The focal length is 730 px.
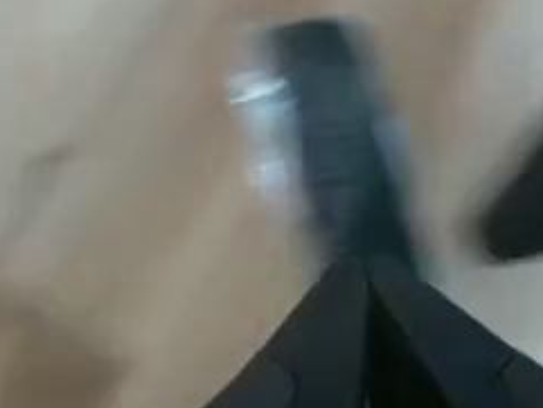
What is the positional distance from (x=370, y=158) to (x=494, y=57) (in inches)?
2.21

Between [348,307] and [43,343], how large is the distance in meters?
0.074

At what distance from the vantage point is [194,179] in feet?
0.510

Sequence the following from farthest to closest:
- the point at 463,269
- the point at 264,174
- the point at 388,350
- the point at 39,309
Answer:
1. the point at 463,269
2. the point at 264,174
3. the point at 39,309
4. the point at 388,350

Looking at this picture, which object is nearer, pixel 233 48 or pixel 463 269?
pixel 233 48

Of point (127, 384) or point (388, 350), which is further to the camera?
point (127, 384)

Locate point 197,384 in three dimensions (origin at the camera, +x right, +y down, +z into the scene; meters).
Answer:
(-0.015, 0.036, 0.149)

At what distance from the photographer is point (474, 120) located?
19.5 cm

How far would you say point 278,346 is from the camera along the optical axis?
7.4cm

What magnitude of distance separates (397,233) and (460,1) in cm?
7.2

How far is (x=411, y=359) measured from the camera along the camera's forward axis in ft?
0.248

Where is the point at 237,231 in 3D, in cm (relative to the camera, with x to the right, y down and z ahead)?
(-0.7, 0.6, 15.8)

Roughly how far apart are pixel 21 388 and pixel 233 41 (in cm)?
8.4

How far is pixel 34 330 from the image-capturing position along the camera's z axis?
0.136 meters

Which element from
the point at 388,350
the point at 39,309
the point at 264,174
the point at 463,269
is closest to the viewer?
the point at 388,350

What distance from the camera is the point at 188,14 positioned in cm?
16.0

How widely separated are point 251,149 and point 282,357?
95 mm

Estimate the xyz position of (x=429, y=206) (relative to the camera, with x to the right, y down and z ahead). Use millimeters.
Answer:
(40, 0, 183)

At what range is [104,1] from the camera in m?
0.152

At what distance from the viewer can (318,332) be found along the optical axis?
0.252 feet

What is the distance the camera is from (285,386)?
0.065 meters

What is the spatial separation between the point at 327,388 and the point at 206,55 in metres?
0.109
